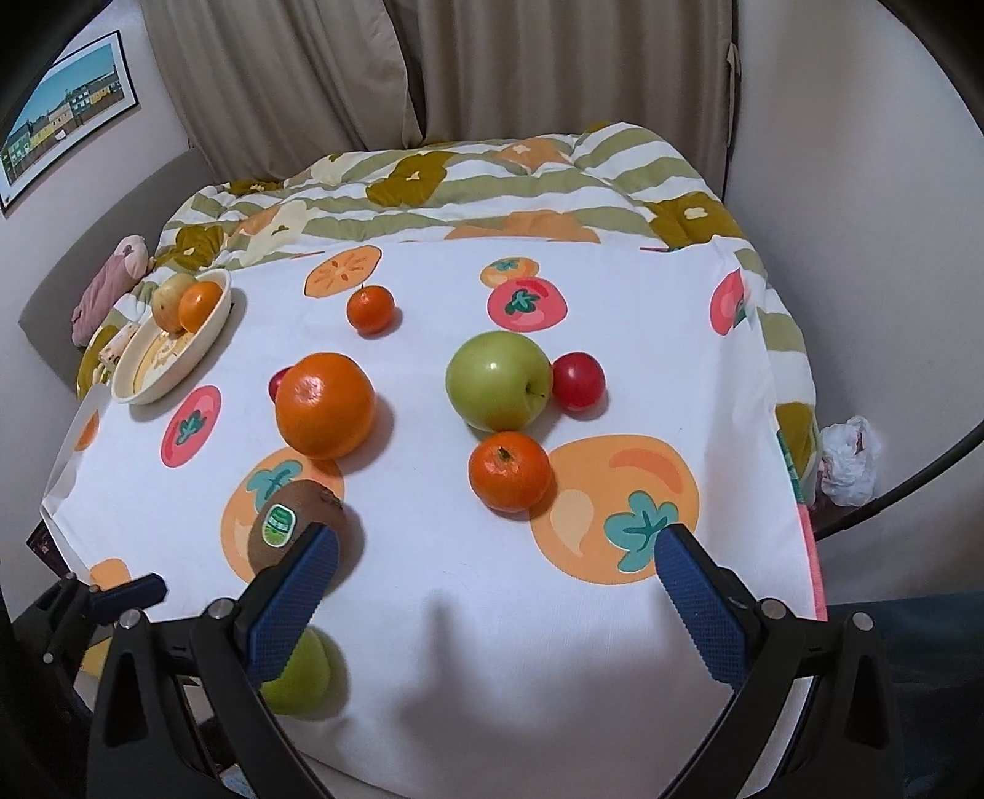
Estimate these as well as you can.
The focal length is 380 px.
> width of the mandarin near [509, 471]? Round it.
About 0.04m.
> Depth comparison between the mandarin near [509, 471] and the striped flowered quilt near [492, 185]: which is farther?
It's the striped flowered quilt.
> So how far away from us is the green apple near [499, 381] in this picture? Round it.
Roughly 0.18m from the viewpoint.
